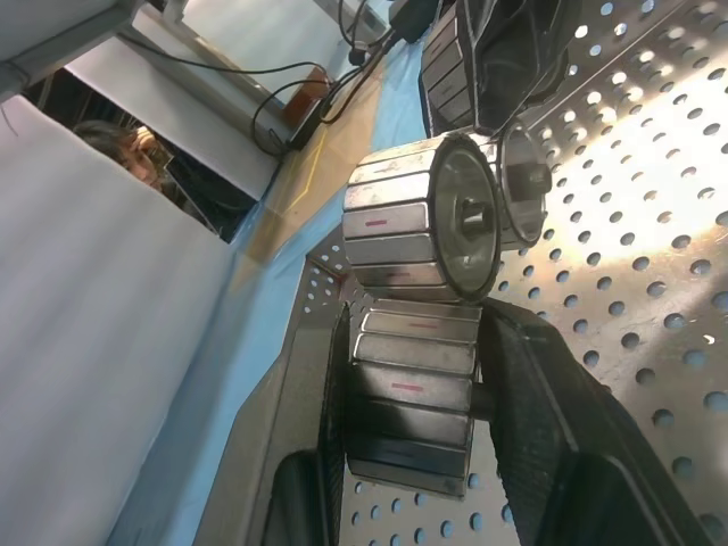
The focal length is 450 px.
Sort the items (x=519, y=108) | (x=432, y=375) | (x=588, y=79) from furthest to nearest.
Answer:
(x=588, y=79) → (x=519, y=108) → (x=432, y=375)

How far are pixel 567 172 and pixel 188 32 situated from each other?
3.585 feet

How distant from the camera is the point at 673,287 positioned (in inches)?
6.07

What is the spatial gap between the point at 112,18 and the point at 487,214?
0.849 meters

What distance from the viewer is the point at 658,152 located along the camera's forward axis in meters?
0.191

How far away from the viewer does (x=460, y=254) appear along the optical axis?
0.086 m

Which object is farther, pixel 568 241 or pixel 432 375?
pixel 568 241

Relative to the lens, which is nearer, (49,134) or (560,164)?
(560,164)

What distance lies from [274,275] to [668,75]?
0.472 m

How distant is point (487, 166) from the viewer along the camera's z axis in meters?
0.093

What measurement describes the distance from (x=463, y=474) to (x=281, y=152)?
1.033 meters

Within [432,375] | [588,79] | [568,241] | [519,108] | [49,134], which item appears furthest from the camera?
[49,134]

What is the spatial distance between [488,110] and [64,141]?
79.8cm

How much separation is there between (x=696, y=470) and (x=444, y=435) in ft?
0.312

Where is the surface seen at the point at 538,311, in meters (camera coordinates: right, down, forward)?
(0.076, 0.017, 0.197)

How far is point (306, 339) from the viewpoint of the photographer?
0.076 metres

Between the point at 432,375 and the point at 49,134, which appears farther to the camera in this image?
the point at 49,134

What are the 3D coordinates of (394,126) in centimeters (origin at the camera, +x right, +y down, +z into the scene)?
(3.3, -17.3, 52.5)

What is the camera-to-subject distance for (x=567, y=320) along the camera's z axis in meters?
0.182

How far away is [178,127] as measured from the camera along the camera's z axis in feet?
2.927

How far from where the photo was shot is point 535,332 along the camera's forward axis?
0.238 ft

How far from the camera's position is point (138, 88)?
862mm

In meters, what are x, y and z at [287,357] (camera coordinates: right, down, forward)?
(-0.013, 0.014, 0.072)
